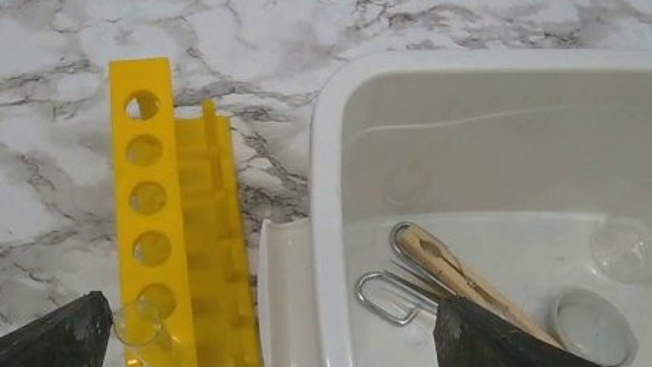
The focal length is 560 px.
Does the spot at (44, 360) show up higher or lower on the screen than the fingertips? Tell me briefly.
The spot at (44, 360) is lower in the image.

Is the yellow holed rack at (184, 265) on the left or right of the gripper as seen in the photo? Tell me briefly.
It's left for the yellow holed rack.

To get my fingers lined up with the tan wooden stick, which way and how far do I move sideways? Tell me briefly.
Should be 10.5 centimetres right.

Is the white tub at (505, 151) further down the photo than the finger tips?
No.

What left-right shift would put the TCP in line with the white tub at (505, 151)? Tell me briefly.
I'd say 13.8 centimetres right.

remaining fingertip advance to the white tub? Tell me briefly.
Looks like 18.8 centimetres.

